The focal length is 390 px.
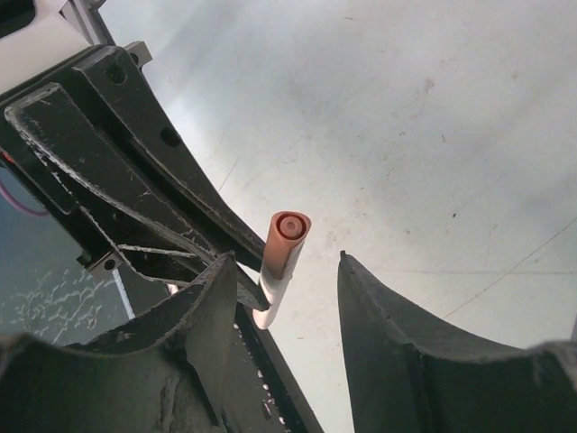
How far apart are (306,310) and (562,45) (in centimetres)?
31.9

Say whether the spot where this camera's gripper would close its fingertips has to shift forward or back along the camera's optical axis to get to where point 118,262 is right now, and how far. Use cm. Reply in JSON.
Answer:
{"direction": "forward", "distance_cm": 5.6}

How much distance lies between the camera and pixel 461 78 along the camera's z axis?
0.350m

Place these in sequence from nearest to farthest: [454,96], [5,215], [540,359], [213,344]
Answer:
[540,359], [213,344], [454,96], [5,215]

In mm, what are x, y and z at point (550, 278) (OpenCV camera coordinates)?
(199, 47, 291)

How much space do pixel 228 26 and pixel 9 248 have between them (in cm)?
48.4

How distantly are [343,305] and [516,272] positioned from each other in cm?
24.1

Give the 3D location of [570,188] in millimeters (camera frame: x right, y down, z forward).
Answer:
(218, -22, 296)

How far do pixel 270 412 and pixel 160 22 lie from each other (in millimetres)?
530

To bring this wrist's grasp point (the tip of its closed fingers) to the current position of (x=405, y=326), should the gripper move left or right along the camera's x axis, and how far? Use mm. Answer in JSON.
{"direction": "right", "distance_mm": 25}

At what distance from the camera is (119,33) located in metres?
0.597

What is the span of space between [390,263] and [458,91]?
0.167m

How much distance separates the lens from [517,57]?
1.087 ft

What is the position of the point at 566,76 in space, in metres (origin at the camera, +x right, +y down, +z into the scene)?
(0.226, -0.114, 0.312)

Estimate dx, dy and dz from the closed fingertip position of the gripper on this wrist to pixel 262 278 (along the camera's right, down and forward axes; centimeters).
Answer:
(-0.9, 0.8, 0.5)

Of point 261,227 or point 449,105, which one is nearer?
point 449,105

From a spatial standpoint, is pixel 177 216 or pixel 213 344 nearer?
pixel 213 344

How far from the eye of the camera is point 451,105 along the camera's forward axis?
13.76 inches

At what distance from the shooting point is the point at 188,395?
0.074m

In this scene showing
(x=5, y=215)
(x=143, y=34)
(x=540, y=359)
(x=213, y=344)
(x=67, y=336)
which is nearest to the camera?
(x=540, y=359)

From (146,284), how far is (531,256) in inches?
15.78

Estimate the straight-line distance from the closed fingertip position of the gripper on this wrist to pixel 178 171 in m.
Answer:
0.061

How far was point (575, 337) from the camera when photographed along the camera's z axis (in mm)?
268

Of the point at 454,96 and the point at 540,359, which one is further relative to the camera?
the point at 454,96

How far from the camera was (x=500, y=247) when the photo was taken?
31.0 centimetres

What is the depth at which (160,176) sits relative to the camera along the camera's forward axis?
16.7 cm

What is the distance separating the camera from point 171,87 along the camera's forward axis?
0.520m
